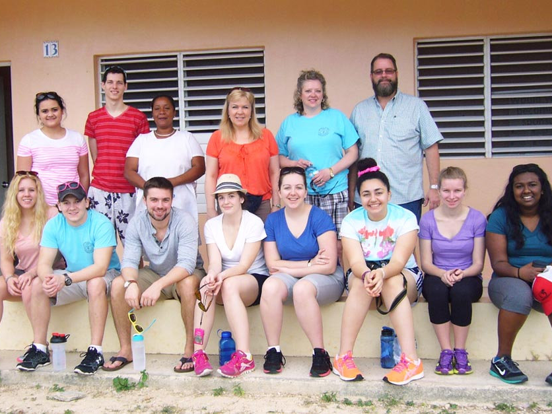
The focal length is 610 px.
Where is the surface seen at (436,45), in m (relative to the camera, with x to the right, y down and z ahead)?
(1.49, -1.50, 5.67)

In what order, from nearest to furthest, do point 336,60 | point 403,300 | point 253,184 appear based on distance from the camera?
point 403,300 → point 253,184 → point 336,60

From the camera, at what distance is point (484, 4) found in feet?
18.0

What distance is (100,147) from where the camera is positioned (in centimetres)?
458

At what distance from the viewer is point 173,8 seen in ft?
19.4

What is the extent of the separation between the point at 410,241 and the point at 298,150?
3.38 feet

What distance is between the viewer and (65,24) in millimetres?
6104

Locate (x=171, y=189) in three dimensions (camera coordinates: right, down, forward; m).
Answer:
(-0.67, -0.11, 3.92)

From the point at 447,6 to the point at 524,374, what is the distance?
347 centimetres

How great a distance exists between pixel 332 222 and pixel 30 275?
6.59ft

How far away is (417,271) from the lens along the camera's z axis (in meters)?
3.84

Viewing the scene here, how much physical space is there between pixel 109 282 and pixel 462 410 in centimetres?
230

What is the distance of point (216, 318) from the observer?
412 centimetres

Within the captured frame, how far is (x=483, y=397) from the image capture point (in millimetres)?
3360

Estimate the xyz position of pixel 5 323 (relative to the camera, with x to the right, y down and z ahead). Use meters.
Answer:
(-1.92, 0.83, 4.37)

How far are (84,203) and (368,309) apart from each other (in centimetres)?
196

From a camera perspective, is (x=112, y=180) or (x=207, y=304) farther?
(x=112, y=180)

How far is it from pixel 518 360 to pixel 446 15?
10.5 ft

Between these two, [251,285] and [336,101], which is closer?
[251,285]

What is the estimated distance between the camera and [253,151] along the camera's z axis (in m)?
4.17

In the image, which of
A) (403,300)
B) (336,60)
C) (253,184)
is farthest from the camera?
(336,60)

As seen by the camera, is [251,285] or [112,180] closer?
[251,285]

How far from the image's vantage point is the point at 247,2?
19.0ft
